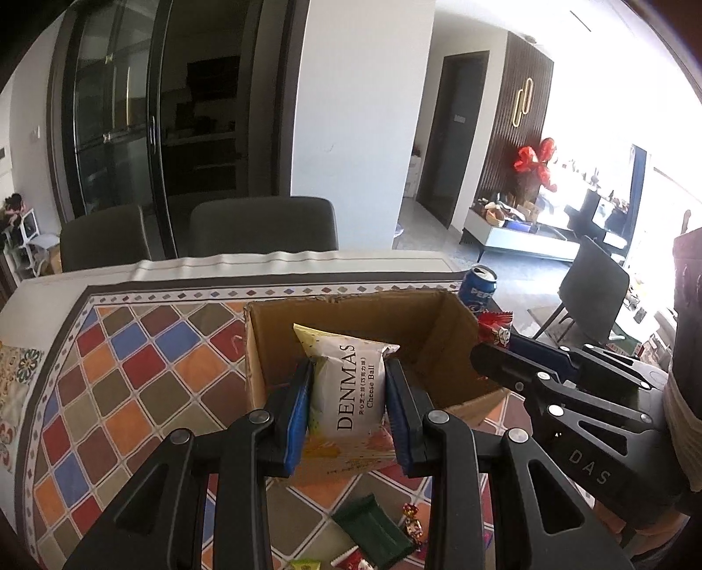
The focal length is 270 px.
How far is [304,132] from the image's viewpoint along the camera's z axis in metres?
1.042

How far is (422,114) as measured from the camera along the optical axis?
2.858 meters

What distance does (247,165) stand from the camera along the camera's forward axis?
1.306 meters

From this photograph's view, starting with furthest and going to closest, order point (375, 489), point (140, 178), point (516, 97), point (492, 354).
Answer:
1. point (140, 178)
2. point (516, 97)
3. point (375, 489)
4. point (492, 354)

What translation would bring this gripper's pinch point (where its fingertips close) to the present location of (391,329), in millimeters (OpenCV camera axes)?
(52, 2, 187)

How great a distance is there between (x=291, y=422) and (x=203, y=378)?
322mm

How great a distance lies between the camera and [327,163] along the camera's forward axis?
1.170 meters

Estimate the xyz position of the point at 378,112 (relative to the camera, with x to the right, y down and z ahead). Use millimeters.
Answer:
(146, -870, 1041)

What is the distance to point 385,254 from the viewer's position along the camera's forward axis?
0.658 m

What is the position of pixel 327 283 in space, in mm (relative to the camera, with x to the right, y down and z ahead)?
(-39, -31, 539)

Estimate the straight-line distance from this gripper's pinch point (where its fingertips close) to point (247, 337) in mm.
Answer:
115

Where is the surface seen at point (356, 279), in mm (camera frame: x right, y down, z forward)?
(19, -40, 560)

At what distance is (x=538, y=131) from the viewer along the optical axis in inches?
68.73

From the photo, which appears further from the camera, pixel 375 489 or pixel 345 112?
pixel 345 112

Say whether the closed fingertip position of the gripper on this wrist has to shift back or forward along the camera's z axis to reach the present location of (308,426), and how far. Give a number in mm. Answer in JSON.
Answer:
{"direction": "back", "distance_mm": 33}

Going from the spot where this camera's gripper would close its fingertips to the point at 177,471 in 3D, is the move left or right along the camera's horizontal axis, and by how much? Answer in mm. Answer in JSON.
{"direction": "left", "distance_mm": 47}

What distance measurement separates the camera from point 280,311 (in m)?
0.255

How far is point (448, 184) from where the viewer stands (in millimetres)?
2831

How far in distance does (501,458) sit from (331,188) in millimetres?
1341

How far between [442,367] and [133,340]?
0.491 metres

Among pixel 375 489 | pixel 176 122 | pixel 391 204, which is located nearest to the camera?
pixel 375 489

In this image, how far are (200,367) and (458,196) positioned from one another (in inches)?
110.64

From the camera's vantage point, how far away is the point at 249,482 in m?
0.052

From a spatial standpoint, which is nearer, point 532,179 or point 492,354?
point 492,354

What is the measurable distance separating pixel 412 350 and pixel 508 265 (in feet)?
8.091

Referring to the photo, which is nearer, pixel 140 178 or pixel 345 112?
pixel 345 112

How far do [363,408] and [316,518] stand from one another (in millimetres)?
228
